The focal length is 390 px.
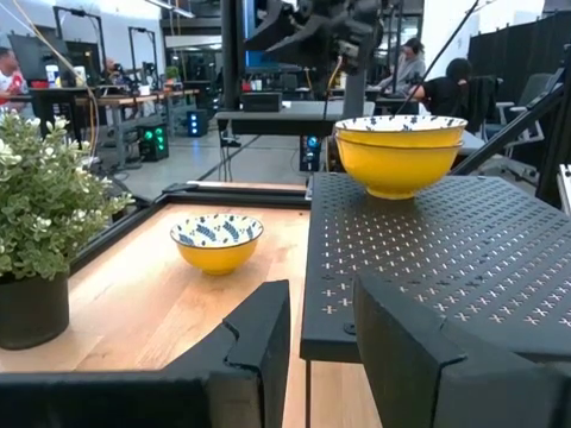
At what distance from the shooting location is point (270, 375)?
0.217ft

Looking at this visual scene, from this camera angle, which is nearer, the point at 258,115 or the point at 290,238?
the point at 290,238

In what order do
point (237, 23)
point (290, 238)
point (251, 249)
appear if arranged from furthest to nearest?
point (237, 23), point (290, 238), point (251, 249)

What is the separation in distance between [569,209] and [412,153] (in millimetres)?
416

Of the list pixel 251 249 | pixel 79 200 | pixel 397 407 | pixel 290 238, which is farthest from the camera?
pixel 290 238

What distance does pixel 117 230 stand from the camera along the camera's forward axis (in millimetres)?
610

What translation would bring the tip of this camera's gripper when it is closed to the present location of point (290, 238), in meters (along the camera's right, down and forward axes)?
(-0.001, 0.019, 0.509)

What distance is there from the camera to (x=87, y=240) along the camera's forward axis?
13.30 inches

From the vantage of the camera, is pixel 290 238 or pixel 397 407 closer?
pixel 397 407

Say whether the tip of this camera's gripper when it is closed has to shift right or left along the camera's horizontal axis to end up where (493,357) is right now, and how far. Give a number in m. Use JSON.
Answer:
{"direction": "right", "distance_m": 0.023}

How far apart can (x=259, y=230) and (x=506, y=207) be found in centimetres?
28.6

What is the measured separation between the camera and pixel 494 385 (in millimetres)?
44

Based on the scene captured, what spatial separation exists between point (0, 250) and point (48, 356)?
0.126 meters

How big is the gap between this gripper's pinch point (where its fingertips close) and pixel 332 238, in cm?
17.9

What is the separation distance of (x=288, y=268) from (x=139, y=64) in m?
4.354

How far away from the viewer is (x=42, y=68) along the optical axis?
327.6 centimetres

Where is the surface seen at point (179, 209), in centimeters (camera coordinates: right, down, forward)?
(-20.4, -0.8, 73.5)

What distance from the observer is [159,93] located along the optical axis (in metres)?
3.891

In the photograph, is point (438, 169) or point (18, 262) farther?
point (438, 169)

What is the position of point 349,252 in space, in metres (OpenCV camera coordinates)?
(0.043, 0.026, 0.261)

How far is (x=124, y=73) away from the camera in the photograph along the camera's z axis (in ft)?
12.245

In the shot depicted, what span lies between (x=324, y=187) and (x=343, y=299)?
0.759 ft

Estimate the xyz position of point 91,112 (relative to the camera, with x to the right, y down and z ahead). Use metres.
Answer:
(-1.650, -0.862, 3.238)

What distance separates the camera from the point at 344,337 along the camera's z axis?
0.178 meters

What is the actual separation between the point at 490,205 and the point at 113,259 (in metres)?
0.476

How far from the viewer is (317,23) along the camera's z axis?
0.444 meters

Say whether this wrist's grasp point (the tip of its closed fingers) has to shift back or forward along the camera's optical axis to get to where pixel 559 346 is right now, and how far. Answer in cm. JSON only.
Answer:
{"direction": "forward", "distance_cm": 6.3}
